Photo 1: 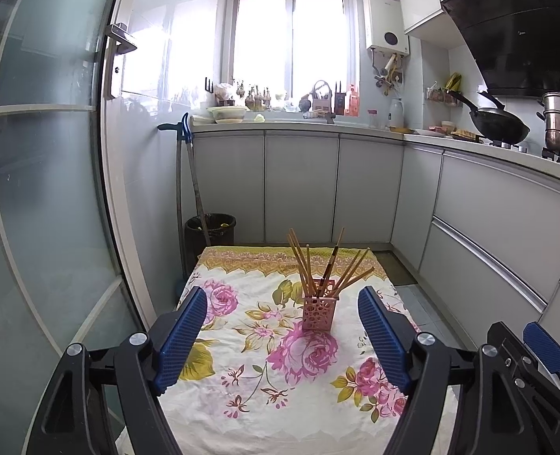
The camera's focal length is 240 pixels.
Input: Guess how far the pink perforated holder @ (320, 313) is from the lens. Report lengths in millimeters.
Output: 507mm
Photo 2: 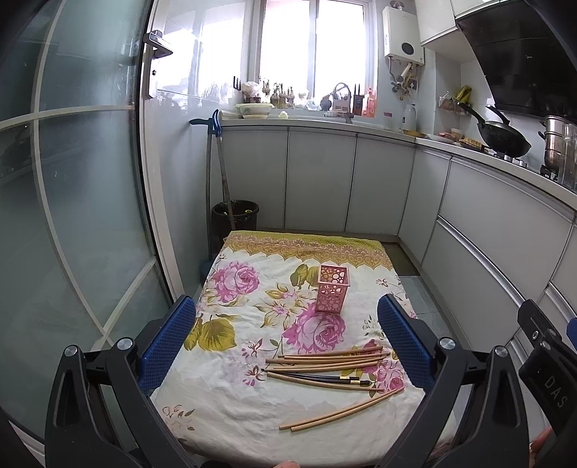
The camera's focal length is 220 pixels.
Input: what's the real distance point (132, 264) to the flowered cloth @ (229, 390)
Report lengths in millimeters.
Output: 337mm
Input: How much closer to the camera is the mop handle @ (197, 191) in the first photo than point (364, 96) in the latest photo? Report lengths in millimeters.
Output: 639mm
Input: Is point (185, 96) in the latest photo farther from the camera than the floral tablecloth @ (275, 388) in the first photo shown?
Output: yes
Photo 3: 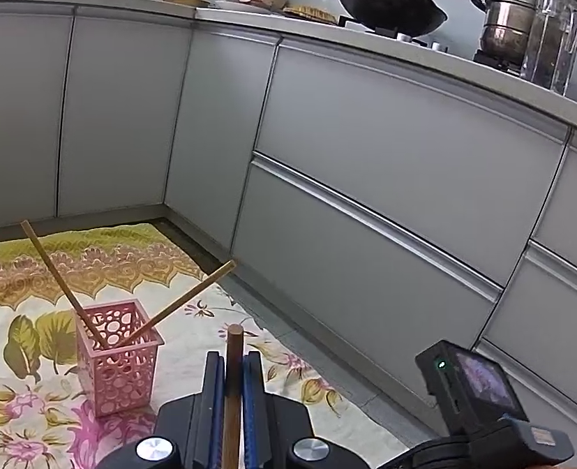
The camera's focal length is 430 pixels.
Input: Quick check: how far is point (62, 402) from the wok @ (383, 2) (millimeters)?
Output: 1134mm
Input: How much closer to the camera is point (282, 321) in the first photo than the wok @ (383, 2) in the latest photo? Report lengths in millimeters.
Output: 461mm
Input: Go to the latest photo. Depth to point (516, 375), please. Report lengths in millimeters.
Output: 749mm
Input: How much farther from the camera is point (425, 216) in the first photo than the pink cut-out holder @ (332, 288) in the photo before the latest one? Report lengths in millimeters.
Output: 566mm
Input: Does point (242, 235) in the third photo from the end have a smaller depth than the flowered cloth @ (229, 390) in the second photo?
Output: no
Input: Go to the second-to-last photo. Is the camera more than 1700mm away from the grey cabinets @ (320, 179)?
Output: no
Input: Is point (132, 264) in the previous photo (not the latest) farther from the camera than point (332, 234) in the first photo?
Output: no
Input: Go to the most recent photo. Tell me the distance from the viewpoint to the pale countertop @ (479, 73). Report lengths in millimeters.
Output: 709mm
